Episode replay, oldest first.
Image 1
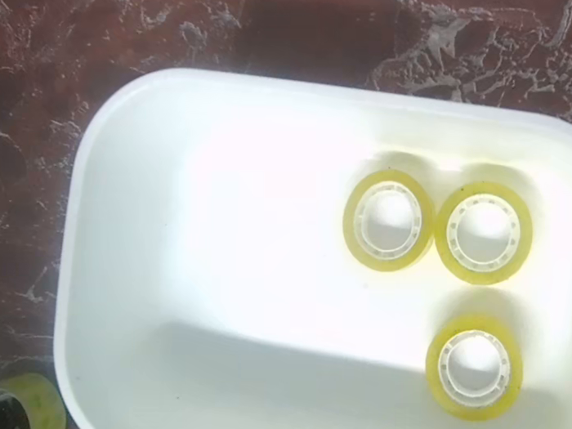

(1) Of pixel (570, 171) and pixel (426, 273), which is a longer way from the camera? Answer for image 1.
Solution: Ranking pixel (570, 171) and pixel (426, 273) by depth, the farther comes out as pixel (426, 273).
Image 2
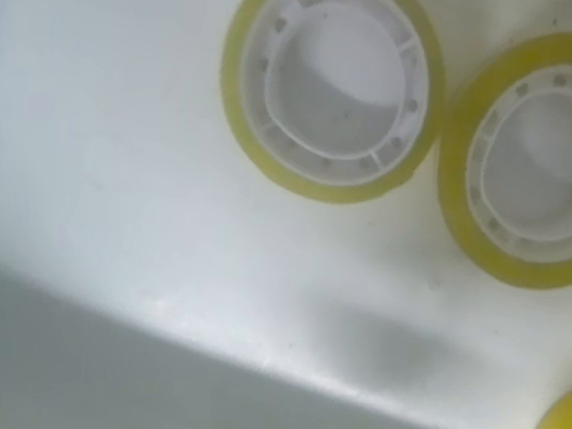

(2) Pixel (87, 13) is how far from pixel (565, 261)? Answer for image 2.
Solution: Straight-line distance, pixel (565, 261) to pixel (87, 13): 11.0cm.
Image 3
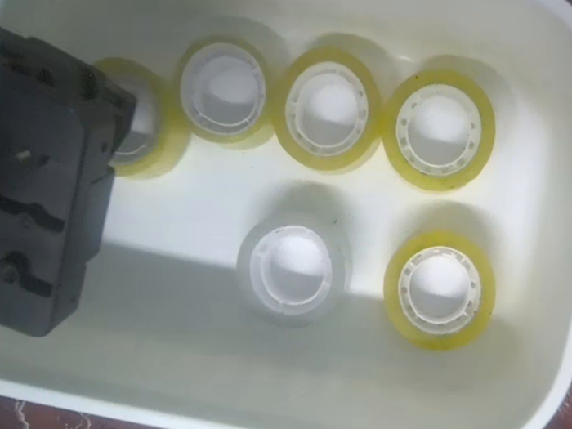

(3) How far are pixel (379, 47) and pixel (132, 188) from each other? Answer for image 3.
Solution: From pixel (379, 47) to pixel (132, 188) it is 12.6cm.
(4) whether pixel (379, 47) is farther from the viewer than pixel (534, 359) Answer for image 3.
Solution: Yes.
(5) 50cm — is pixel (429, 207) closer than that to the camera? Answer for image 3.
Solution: Yes.
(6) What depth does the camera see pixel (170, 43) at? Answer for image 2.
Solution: Pixel (170, 43) lies at roughly 13.0cm from the camera.
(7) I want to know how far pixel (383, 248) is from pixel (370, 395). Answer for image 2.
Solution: The distance from pixel (383, 248) to pixel (370, 395) is 3.7cm.
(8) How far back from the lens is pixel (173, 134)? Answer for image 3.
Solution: Seen from the camera, pixel (173, 134) lies at a depth of 25.7cm.
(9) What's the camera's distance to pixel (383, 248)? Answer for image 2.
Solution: From the lens, pixel (383, 248) is about 12.9cm away.
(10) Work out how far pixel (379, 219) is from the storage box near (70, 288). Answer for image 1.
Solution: Measured in 3D, the distance from pixel (379, 219) to the storage box near (70, 288) is 14.2cm.
